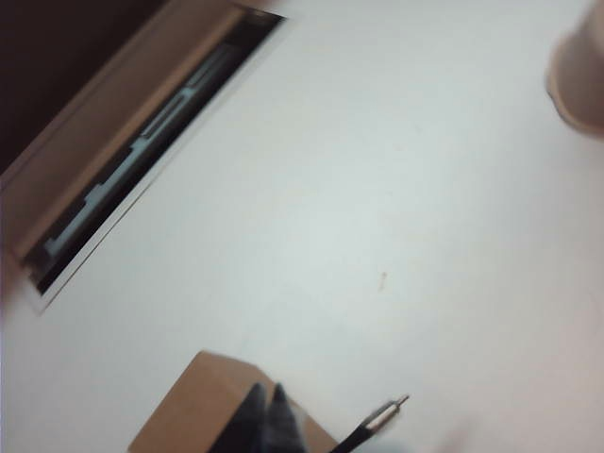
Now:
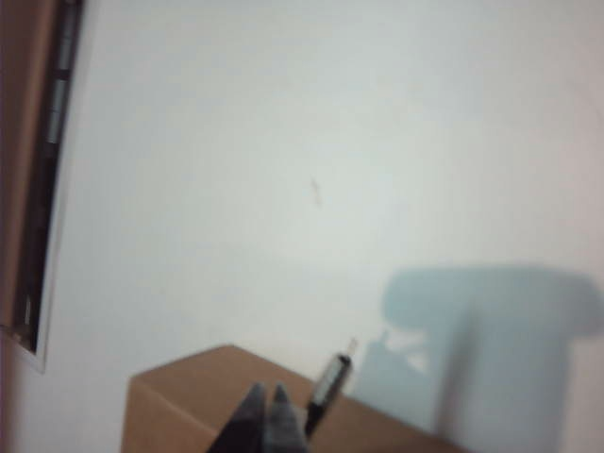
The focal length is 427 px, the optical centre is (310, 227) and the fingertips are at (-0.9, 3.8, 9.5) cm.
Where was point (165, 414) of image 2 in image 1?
[221, 390]
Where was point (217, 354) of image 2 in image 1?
[246, 366]
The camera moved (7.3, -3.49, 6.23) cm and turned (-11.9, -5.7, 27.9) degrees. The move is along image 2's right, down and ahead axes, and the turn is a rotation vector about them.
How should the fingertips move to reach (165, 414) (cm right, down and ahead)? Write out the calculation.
Same point in image 1: (221, 390)
Lens distortion: small
Corrected for the turn = (221, 390) rotated by (11.9, 5.7, -27.9) degrees = (327, 308)
Disparity in x = 327 − 165 = 162 px
Pixels from centre = 327 − 310 = 17 px
Depth = (focal length × move right − pixels from centre × move ahead) ÷ disparity = (427 × 7.3 − 17 × 6.23) ÷ 162 = (3117.1 − 105.91) ÷ 162 = 3011.19 ÷ 162 = 18.6 cm
Right of the camera = (x − centre x) × depth ÷ focal length = (165 − 310) × 18.6 ÷ 427 = -6.3 cm
Down from the camera = (y − centre y) × depth ÷ focal length = (414 − 227) × 18.6 ÷ 427 = 8.1 cm
From the fingertips = (right, down, depth) − fingertips = (-6.3, 8.1, 18.6) − (-0.9, 3.8, 9.5) = (-5.4, 4.3, 9.1) cm
Between the fingers? no
